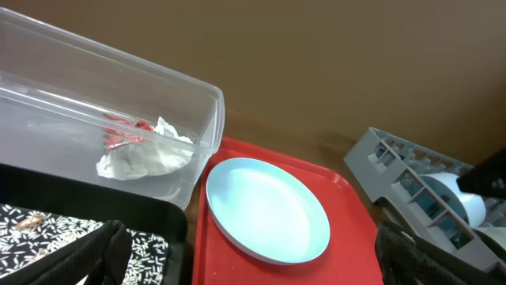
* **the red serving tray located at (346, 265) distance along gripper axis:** 16.5 centimeters.
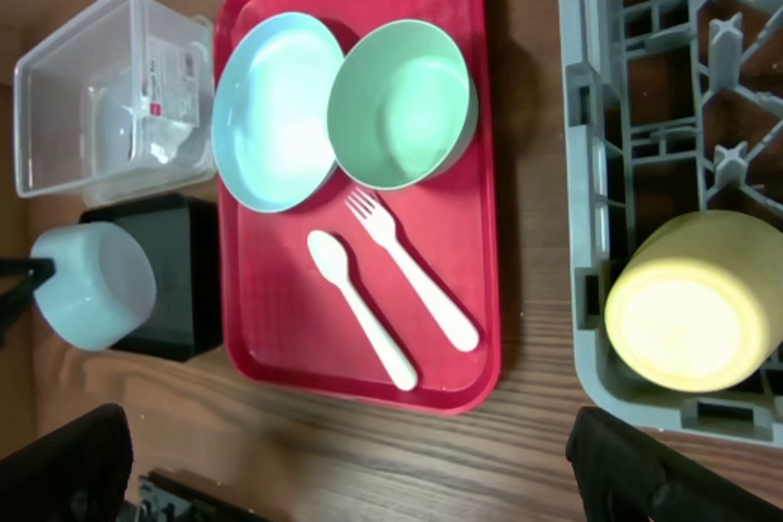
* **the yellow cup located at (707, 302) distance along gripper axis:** 9.1 centimeters.
